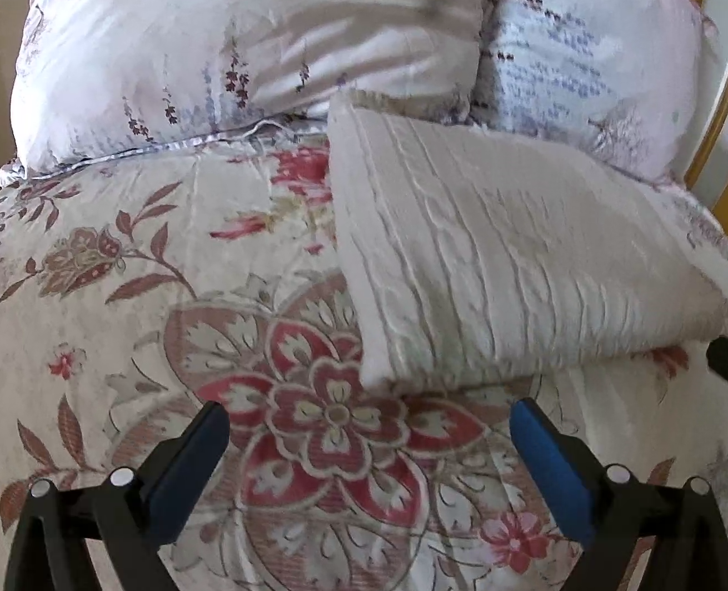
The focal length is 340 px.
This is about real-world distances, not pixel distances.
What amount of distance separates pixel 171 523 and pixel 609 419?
0.602 ft

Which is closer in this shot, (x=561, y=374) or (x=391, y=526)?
(x=391, y=526)

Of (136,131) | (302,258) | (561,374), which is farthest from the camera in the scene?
(136,131)

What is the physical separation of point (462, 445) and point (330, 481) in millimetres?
52

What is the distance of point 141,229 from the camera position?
193 mm

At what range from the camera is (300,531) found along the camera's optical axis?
96 millimetres

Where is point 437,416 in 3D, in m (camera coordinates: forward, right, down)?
(0.129, 0.029, 0.048)

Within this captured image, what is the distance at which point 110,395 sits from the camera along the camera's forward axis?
0.119m

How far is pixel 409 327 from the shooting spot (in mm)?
114

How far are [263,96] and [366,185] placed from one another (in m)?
0.178

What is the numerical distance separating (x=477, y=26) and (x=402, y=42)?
0.109 metres

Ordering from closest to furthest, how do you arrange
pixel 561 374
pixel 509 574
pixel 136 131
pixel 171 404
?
pixel 509 574 < pixel 171 404 < pixel 561 374 < pixel 136 131

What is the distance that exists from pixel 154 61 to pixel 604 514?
1.179ft

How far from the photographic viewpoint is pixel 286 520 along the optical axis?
9.8 centimetres

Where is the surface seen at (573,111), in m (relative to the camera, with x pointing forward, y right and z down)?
(0.310, 0.248, -0.224)

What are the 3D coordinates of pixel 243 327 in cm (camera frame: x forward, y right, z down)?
(15.1, -5.6, 1.4)

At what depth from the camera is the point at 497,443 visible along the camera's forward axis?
122mm

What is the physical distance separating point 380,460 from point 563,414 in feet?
0.287

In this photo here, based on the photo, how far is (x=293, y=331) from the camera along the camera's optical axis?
5.97 inches

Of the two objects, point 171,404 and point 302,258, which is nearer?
point 171,404

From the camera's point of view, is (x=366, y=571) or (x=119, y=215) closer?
(x=366, y=571)

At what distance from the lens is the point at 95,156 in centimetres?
24.4

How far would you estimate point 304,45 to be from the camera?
223 mm
